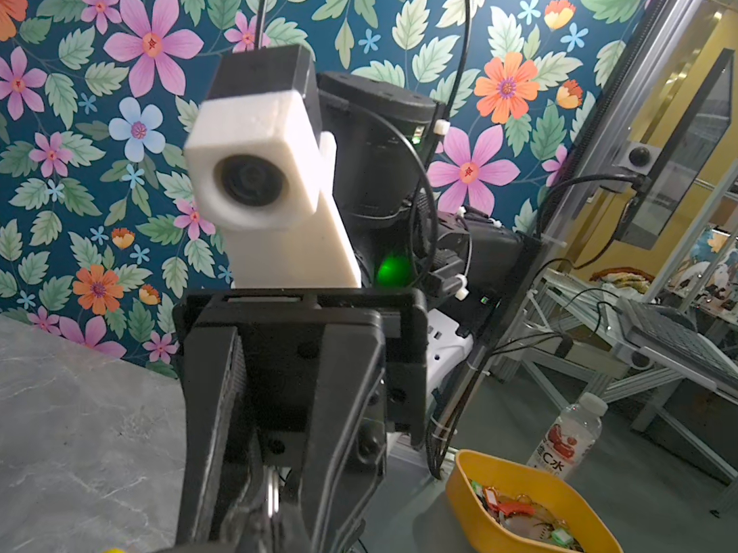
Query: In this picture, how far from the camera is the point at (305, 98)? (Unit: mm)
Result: 129 millimeters
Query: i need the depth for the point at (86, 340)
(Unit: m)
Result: 0.740 meters
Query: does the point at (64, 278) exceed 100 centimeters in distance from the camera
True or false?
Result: false
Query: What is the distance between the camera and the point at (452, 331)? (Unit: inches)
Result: 20.3 inches
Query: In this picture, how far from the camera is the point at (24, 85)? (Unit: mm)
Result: 603 millimeters
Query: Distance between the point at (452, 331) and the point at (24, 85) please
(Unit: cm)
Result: 69.7 centimeters
